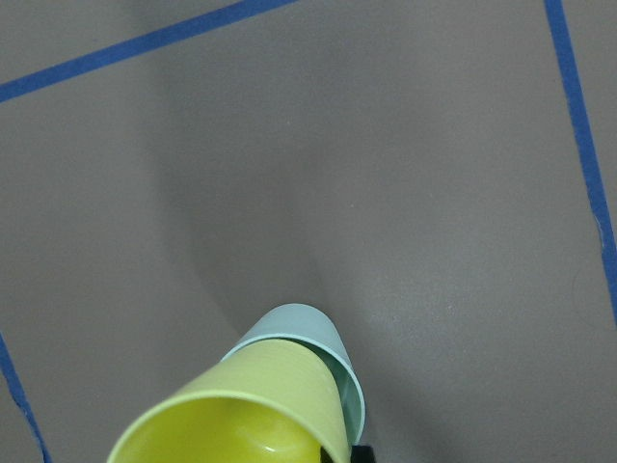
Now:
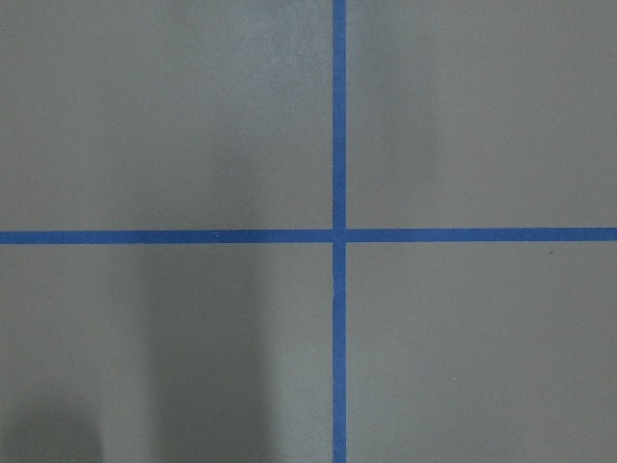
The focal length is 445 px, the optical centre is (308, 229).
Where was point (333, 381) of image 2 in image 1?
[566, 101]
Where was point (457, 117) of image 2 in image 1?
out of view
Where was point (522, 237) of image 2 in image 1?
out of view
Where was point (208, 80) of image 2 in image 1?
out of view
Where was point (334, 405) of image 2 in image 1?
[573, 130]
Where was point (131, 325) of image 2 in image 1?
[306, 108]
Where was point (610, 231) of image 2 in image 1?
out of view
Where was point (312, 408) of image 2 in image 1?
[548, 141]
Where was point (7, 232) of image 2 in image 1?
[125, 44]
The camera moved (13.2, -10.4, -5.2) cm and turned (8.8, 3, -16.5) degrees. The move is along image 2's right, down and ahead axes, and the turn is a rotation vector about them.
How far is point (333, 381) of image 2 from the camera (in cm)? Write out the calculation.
Same point in image 1: (566, 101)
Lens distortion: small
Corrected for the turn = (566, 101) rotated by (-8.8, -3, 16.5) degrees = (546, 245)
Shift in x = 546 − 333 = 213 px
Pixels from centre = 546 − 308 = 238 px
Depth = (focal length × move right − pixels from centre × move ahead) ÷ shift = (445 × 13.2 − 238 × (-5.2)) ÷ 213 = (5874 − (-1237.6)) ÷ 213 = 7111.6 ÷ 213 = 33.4 cm
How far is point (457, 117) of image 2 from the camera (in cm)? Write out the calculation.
Same point in image 1: out of view, so can't triangulate
Estimated depth ≈ 33.4 cm
